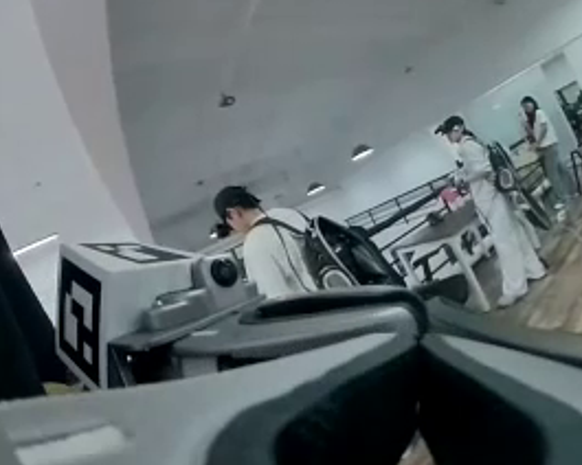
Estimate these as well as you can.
Report the point-to-point distance between the surface at (332, 207) and the surface at (130, 20). No need to be exact. 415 centimetres
Depth of the surface at (561, 295) from the viewer? No need to be exact. 205 centimetres
hey which is further back, the surface at (130, 20) or the surface at (332, 207) the surface at (332, 207)
How far is the surface at (198, 279) from where the picture was taken? No need to be exact. 23 centimetres
Ranking the surface at (139, 29) and the surface at (552, 16) by distance from the camera, which comes out farther? the surface at (552, 16)
Find the distance between the surface at (565, 88) and the camera. No need to be exact. 390 centimetres
